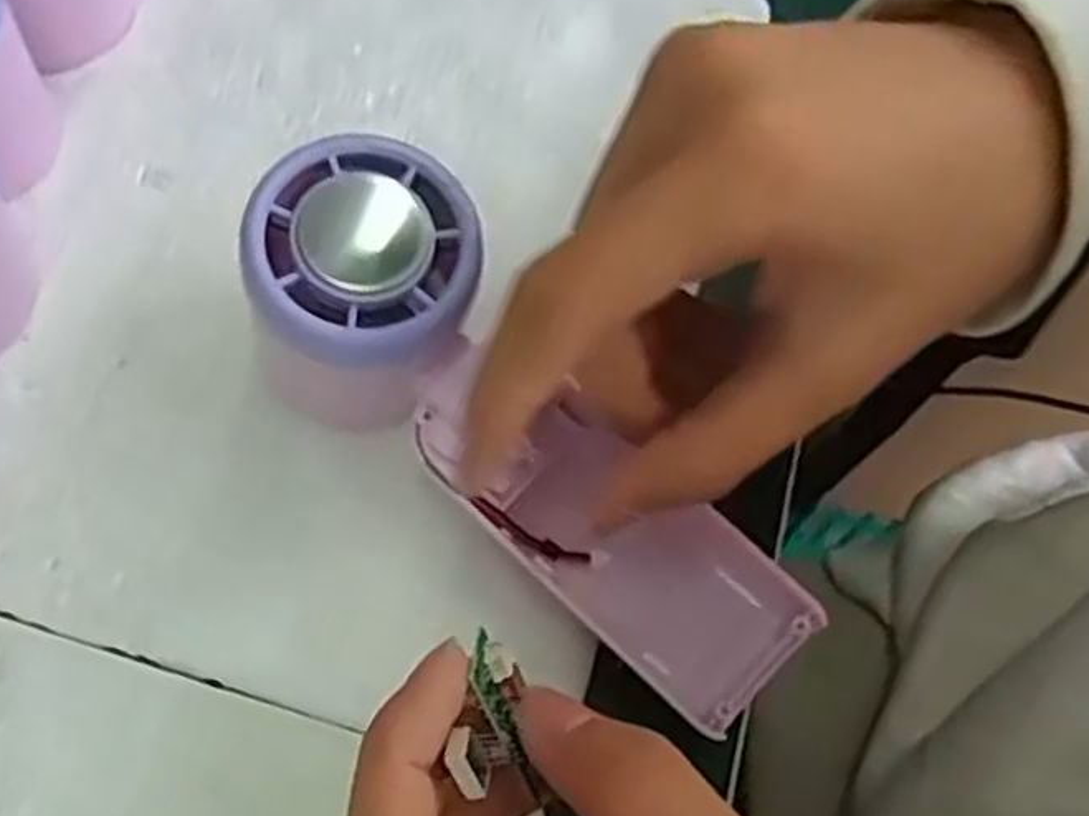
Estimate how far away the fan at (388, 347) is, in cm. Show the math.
Opposite edges: (268, 170), (736, 721)
Actual size ≈ 18.2 cm
Size in the image = sqrt((736 - 268)^2 + (721 - 170)^2) = 723 px
Focal length ≈ 1040 px
Depth = focal length * actual size / size in the image = 1040 * 18.2 / 723 = 26.2 cm
